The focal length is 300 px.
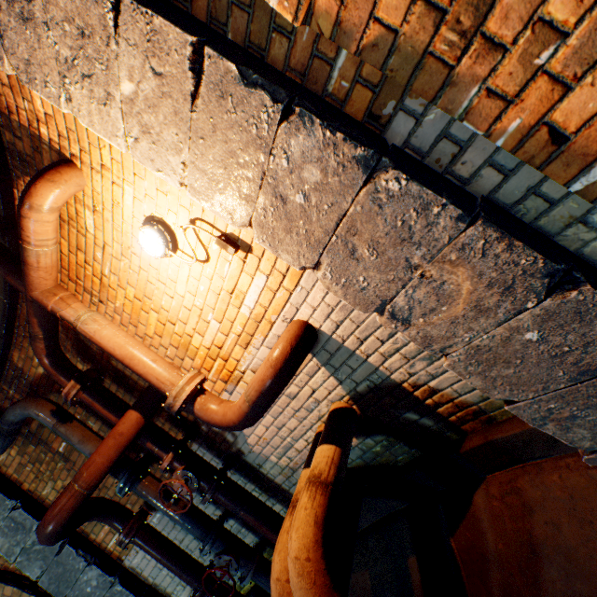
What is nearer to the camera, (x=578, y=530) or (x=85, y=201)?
(x=578, y=530)

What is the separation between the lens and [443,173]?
1130 mm

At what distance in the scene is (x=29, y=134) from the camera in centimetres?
214

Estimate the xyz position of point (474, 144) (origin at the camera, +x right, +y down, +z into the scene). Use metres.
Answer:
(0.61, -0.53, 1.03)

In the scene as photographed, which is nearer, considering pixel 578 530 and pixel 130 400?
pixel 578 530

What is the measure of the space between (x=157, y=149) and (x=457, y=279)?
1.50m

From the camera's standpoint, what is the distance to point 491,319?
1.20 meters

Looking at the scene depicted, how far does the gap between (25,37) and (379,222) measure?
188 centimetres

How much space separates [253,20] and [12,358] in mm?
4457

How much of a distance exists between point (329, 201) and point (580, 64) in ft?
2.50

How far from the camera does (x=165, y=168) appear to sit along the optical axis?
152cm

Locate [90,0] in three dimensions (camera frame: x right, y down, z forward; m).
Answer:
(-0.81, -1.15, 1.15)

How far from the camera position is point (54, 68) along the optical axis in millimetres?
1449

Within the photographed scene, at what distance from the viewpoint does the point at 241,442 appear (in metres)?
2.99

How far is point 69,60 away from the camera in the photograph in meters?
1.38

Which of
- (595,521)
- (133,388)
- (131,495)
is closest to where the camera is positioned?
(595,521)

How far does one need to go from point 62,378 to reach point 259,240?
110 inches

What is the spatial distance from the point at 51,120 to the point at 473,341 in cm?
284

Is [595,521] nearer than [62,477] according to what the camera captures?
Yes

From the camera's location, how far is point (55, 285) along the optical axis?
246 centimetres

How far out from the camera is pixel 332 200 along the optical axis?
1199mm

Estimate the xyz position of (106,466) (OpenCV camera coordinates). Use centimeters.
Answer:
(-164, 144, 256)

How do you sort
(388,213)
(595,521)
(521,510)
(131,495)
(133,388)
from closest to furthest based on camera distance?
(388,213), (595,521), (521,510), (133,388), (131,495)
